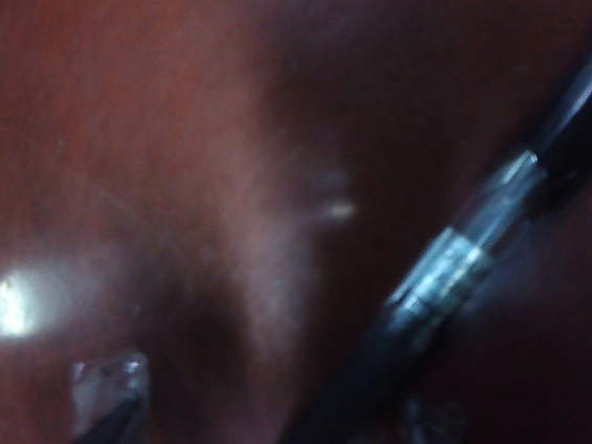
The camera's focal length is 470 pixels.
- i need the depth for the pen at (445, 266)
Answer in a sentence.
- That's 89 millimeters.
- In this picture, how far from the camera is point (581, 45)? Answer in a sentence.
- That's 84 millimeters.
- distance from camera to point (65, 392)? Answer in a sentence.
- I'd say 124 millimeters.
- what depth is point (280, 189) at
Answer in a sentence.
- It's about 103 millimeters away.
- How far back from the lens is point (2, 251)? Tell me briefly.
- Roughly 124 millimeters from the viewpoint.
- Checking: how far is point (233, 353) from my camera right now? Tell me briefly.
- Maybe 111 millimeters.
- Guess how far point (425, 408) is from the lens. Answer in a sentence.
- Its depth is about 97 millimeters.
